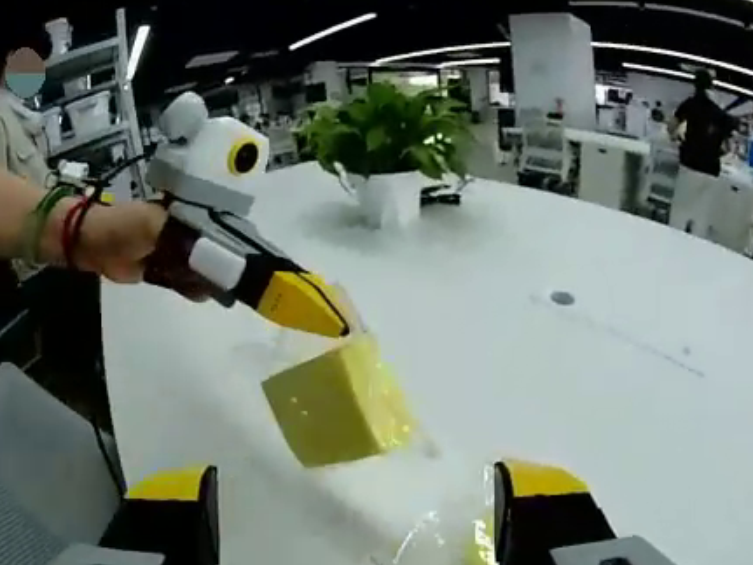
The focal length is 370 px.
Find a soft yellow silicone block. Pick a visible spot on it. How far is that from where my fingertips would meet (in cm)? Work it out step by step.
Where the fingertips would meet: pixel (385, 458), depth ~ 12.8 cm
Soft yellow silicone block: pixel (339, 408), depth ~ 19.7 cm
Forward = object depth - fingertip depth = 19.7 - 12.8 = 6.9 cm
Right of the fingertips ~ -1.9 cm
Down from the fingertips ~ 0.0 cm
Total distance = sqrt(forward**2 + right**2 + down**2) = sqrt(6.9**2 + (-1.9)**2 + 0.0**2) = 7.2 cm
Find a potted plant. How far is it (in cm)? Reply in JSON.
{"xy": [385, 139], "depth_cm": 66.3}
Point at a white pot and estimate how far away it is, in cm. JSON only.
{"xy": [390, 195], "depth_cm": 76.7}
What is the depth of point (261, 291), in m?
0.203
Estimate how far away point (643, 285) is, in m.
0.489
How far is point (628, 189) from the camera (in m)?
2.338
